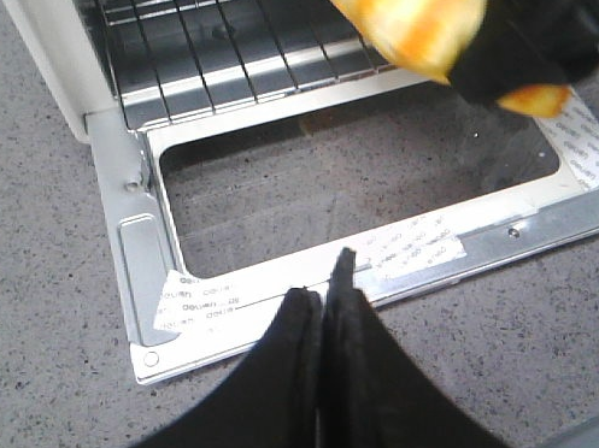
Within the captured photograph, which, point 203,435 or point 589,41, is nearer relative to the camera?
point 203,435

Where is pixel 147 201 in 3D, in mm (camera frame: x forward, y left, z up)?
(322, 81, 12)

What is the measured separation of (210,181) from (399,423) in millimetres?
315

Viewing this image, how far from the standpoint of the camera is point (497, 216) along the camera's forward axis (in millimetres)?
317

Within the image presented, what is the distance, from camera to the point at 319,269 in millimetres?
303

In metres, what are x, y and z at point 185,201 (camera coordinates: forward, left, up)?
(0.367, 0.070, 0.014)

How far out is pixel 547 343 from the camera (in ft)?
1.034

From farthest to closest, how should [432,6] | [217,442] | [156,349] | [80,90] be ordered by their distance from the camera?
[80,90] → [156,349] → [432,6] → [217,442]

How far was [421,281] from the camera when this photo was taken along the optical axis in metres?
0.298

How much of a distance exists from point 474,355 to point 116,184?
0.213 metres

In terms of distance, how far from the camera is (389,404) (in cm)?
7.6

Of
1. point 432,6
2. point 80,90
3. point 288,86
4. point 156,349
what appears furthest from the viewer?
point 288,86

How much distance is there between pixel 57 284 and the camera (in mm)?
341

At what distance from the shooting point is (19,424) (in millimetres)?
304

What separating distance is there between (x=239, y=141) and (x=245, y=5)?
0.093 m

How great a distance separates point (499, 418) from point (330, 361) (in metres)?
0.224

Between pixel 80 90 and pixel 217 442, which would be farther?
pixel 80 90

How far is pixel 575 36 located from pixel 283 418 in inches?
7.31

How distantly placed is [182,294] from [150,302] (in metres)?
0.016

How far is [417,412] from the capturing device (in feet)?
0.246

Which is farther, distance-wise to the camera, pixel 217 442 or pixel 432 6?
pixel 432 6

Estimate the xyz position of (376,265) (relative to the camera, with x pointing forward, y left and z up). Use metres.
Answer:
(0.302, -0.040, -0.021)

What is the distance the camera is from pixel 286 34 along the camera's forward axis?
0.381m
